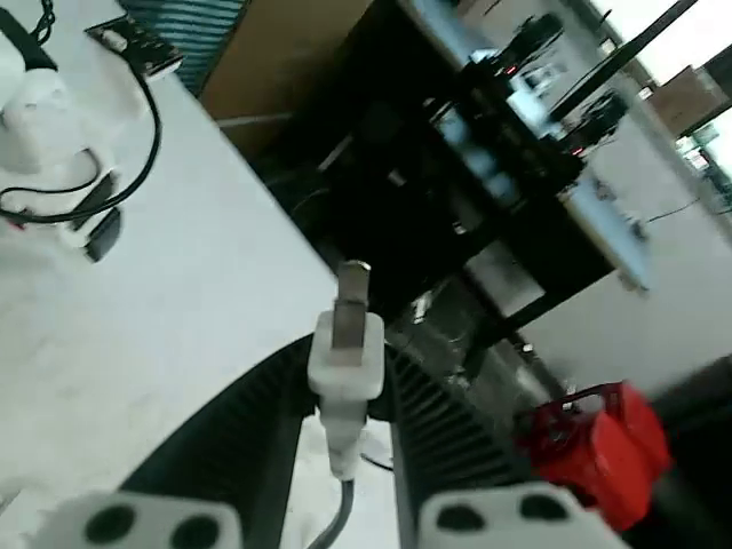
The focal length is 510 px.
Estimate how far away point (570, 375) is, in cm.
211.8
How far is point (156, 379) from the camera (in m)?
0.338
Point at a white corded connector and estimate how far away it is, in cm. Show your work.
Position in the image: (347, 351)
Edges: (308, 371), (383, 371)
Apparent size = 383 - 308 = 75 px
Actual size ≈ 1.6 cm
Depth = focal length · actual size / apparent size = 510 · 1.6 / 75 = 10.9 cm
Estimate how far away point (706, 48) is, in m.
1.674
